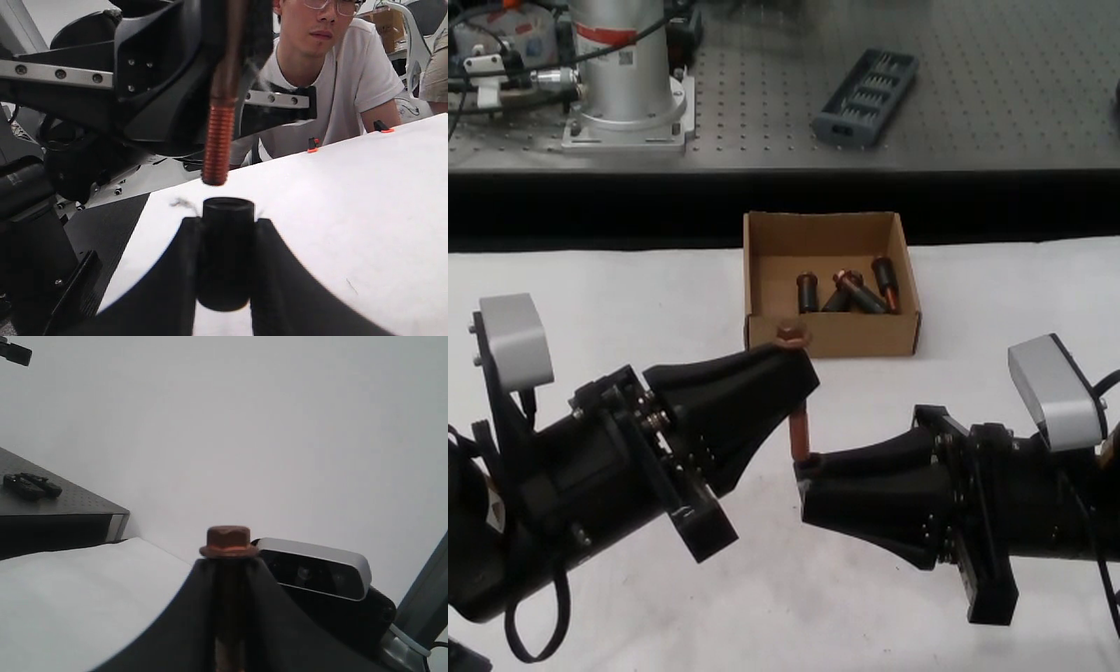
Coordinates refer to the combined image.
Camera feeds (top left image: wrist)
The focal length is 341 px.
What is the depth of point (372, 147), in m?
0.603
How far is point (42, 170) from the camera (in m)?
0.387
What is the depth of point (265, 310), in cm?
7.9
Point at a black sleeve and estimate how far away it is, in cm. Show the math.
Pixel: (224, 253)
Opposite edges: (223, 312), (229, 198)
Size in the image = √((229 − 223)² + (312 − 198)²) = 114 px
True size ≈ 3.4 cm
Distance = focal length × true size ÷ size in the image = 341 × 3.4 ÷ 114 = 10.2 cm
